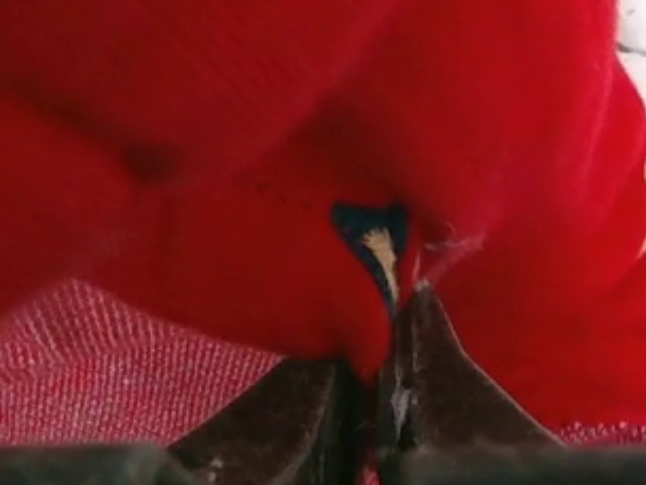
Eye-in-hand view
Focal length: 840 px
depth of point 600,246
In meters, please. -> 0.186 m.
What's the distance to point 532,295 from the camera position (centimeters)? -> 18.3 cm.
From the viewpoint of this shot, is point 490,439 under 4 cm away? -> Nope.
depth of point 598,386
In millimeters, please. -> 181 mm.
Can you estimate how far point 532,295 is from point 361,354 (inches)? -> 3.3 in.
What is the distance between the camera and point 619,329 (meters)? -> 0.189 m.
